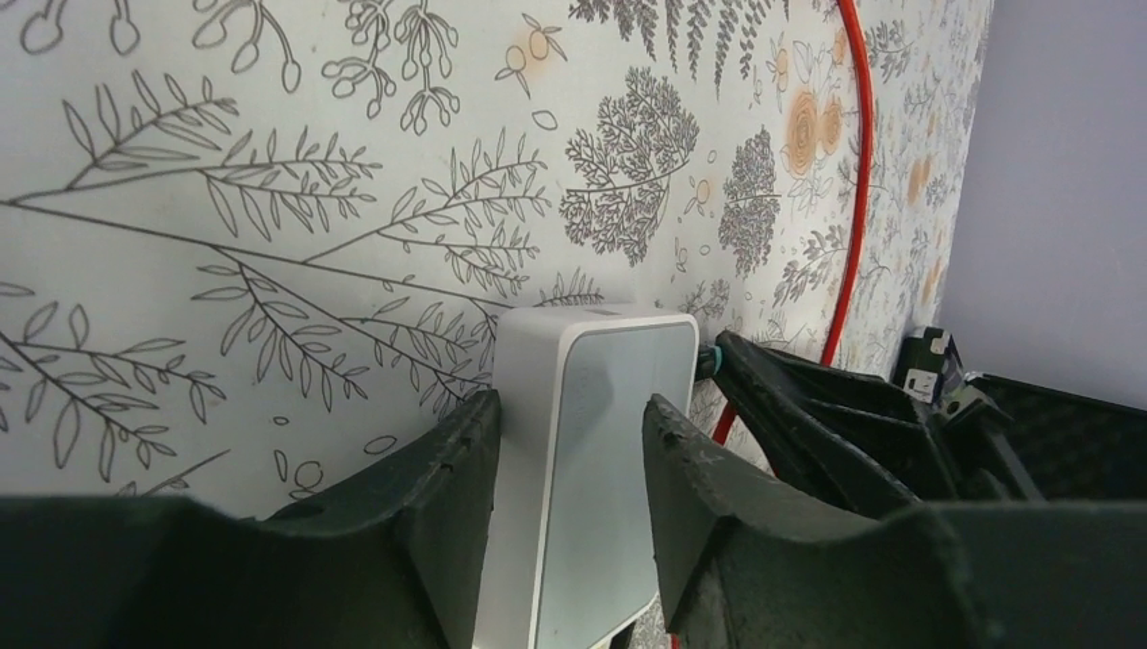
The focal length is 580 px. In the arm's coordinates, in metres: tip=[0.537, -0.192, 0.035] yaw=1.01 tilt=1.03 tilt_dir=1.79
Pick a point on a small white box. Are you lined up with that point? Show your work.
Small white box: at (583, 357)
Where the gripper would land if it went straight down: (567, 403)
Gap right in the image ≈ 0.000 m
Gap up in the image ≈ 0.013 m
Image right, in the arm's axes = (cos(yaw), sin(yaw)) = (cos(1.01), sin(1.01)) = (0.532, 0.847)
Image up, in the arm's axes = (-sin(yaw), cos(yaw)) = (-0.847, 0.532)
Move = gap right · image right + gap up · image up = 0.000 · (0.532, 0.847) + 0.013 · (-0.847, 0.532) = (-0.011, 0.007) m
Goal = tip + move = (0.537, -0.192) + (-0.011, 0.007) = (0.526, -0.185) m
Length of the move = √((-0.011)² + 0.007²) = 0.013 m
Lined up (within 0.02 m)? 0.013 < 0.02, so yes
